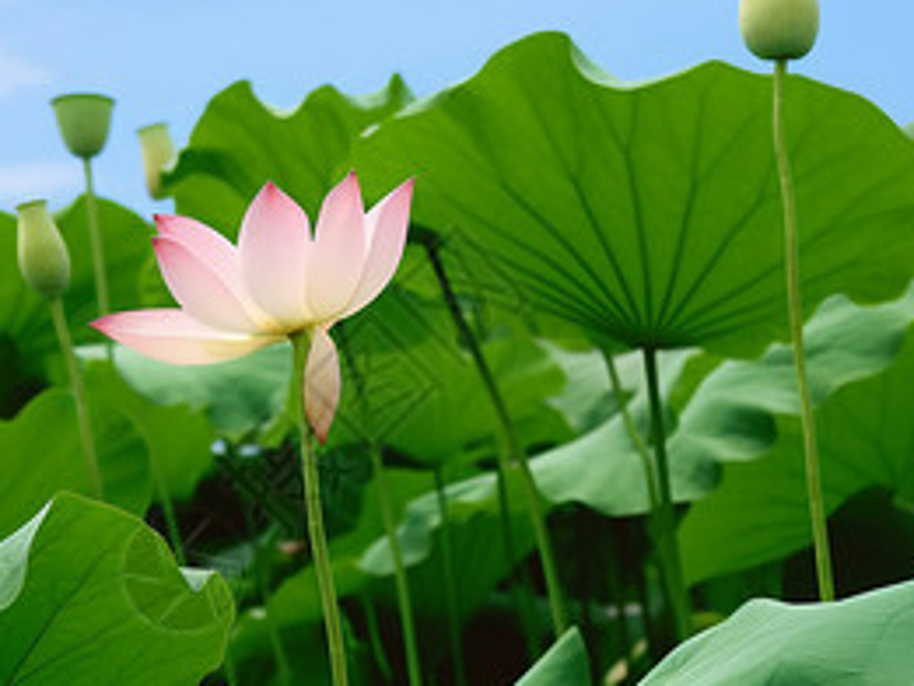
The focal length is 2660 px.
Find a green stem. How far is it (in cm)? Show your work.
Location: (796, 341)
Endpoints: (775, 61), (824, 600)
Apparent size = √((824 - 775)² + (600 - 61)²) = 541 px
Actual size ≈ 34.8 cm
Depth = focal length · actual size / apparent size = 2660 · 34.8 / 541 = 171.1 cm
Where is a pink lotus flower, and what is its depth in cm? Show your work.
Location: (271, 285)
Endpoints: (113, 337), (404, 236)
Apparent size = √((404 - 113)² + (337 - 236)²) = 308 px
Actual size ≈ 17.7 cm
Depth = focal length · actual size / apparent size = 2660 · 17.7 / 308 = 152.9 cm
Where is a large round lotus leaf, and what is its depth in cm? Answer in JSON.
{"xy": [663, 194], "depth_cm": 211.5}
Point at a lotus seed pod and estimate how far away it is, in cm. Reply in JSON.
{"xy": [779, 1], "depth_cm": 174.6}
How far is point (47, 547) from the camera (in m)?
1.712
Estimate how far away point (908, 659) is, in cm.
152.3
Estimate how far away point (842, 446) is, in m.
2.627
